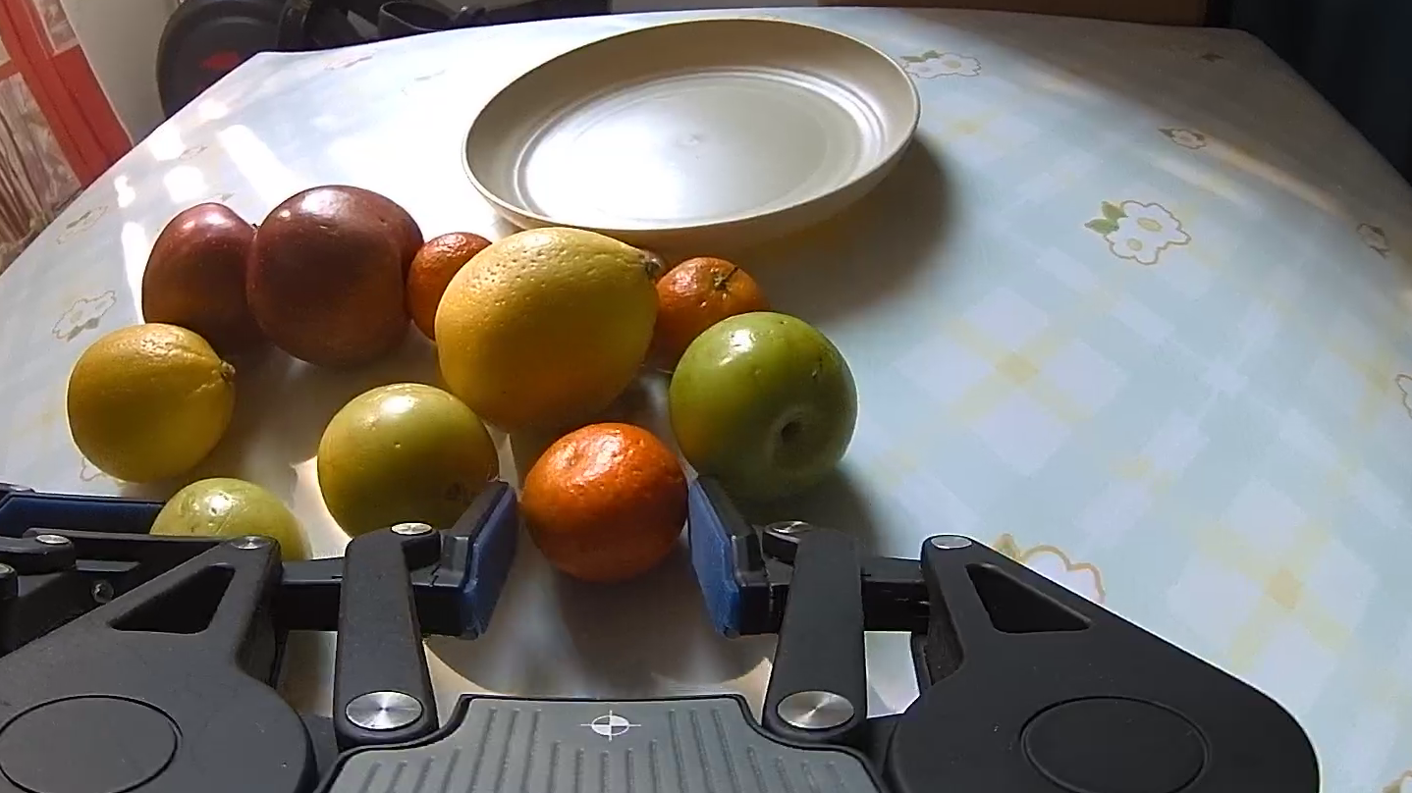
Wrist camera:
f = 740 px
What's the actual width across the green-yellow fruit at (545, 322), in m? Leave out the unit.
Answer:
0.059
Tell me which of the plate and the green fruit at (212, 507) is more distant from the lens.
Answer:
plate
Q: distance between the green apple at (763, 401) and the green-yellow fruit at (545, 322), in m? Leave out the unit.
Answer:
0.060
